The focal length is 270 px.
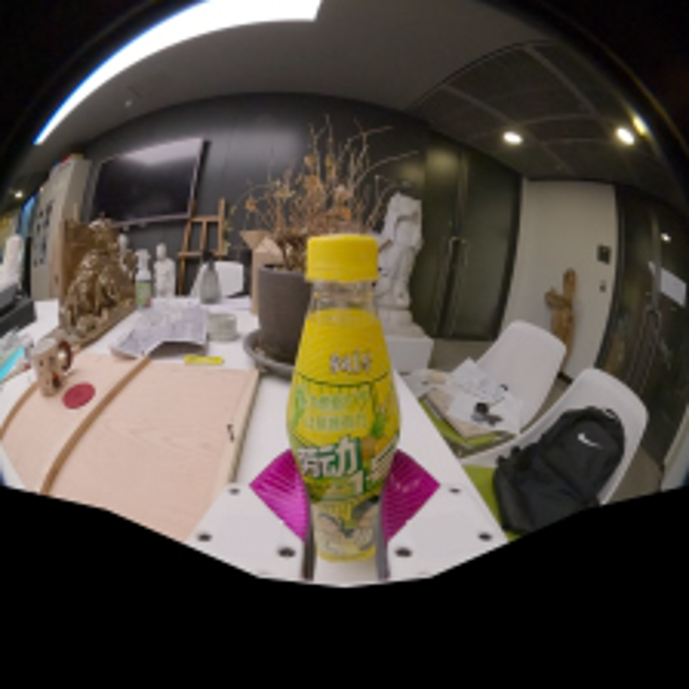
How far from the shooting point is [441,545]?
0.206 ft

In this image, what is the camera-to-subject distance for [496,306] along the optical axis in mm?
3397

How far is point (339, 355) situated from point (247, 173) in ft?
8.956

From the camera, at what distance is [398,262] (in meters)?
2.218

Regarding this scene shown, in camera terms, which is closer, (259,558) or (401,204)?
(259,558)

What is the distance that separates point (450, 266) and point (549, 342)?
2.366m

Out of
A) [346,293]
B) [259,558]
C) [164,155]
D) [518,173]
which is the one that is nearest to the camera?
[259,558]

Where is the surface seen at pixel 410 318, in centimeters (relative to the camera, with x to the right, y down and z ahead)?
(60.3, -23.3, 241.9)

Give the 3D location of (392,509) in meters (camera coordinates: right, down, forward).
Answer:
(0.018, 0.064, 0.089)

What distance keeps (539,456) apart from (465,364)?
710mm

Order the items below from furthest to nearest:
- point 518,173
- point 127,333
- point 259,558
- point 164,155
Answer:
point 518,173
point 164,155
point 127,333
point 259,558

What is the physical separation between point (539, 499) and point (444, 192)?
10.522ft

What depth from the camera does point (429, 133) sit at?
2.360m

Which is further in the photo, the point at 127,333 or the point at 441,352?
the point at 441,352

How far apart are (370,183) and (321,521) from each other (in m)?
2.840

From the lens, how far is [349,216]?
0.499 metres

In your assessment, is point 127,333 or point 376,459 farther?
point 127,333

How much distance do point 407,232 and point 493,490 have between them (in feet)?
6.776

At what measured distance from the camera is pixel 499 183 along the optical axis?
107.98 inches

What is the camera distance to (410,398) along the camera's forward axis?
50.8 centimetres

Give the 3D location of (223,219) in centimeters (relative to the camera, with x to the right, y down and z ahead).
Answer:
(-113.9, -115.6, 213.5)

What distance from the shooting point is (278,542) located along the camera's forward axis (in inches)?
2.60

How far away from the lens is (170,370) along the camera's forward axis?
46.8 cm
